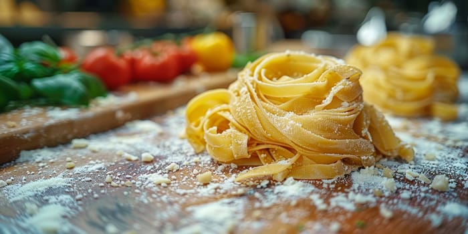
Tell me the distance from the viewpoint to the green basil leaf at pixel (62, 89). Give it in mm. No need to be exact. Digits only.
474
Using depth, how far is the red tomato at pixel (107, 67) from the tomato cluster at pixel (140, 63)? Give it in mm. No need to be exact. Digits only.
51
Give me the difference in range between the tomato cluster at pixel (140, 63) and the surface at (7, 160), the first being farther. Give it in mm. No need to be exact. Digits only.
157
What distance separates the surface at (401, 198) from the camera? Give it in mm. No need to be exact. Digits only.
374
